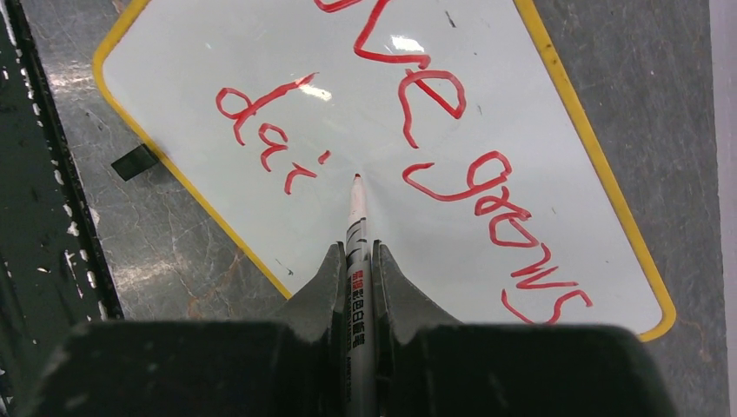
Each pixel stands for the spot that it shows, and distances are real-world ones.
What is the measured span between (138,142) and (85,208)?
0.174 ft

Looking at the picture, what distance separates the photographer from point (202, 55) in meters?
0.195

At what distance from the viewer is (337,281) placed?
100 mm

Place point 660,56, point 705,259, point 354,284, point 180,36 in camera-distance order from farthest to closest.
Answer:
point 705,259 → point 660,56 → point 180,36 → point 354,284

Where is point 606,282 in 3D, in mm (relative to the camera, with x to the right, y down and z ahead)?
(126, 38, 196)

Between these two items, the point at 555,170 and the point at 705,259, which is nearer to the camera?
the point at 555,170

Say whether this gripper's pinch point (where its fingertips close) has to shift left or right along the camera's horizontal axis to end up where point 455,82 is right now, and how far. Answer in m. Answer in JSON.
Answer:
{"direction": "right", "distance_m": 0.042}

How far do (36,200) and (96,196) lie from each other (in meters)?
0.031

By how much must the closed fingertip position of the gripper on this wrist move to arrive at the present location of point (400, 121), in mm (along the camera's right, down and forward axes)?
(18, -61, 36)

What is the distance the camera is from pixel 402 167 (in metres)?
0.196

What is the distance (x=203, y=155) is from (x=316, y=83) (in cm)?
8.6

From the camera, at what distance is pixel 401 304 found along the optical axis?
0.085m

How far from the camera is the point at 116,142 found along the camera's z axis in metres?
0.241

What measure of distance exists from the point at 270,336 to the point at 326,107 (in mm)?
171

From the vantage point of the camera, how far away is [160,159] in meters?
0.234

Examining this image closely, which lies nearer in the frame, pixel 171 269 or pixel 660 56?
pixel 171 269

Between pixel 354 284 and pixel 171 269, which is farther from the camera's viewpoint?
pixel 171 269

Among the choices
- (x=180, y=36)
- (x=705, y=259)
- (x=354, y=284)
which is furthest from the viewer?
(x=705, y=259)

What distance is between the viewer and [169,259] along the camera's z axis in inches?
10.15

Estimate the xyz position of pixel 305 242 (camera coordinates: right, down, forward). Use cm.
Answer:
(-3.9, 2.0, 23.6)

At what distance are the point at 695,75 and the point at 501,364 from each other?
0.625 meters

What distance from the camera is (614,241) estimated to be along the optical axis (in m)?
0.184

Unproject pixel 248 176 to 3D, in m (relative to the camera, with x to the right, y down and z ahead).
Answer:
(-0.071, -0.020, 0.223)

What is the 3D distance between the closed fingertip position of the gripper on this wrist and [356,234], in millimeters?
7

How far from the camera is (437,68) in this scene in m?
0.170

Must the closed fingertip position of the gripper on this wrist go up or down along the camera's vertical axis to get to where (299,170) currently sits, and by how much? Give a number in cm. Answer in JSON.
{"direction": "up", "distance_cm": 3.9}
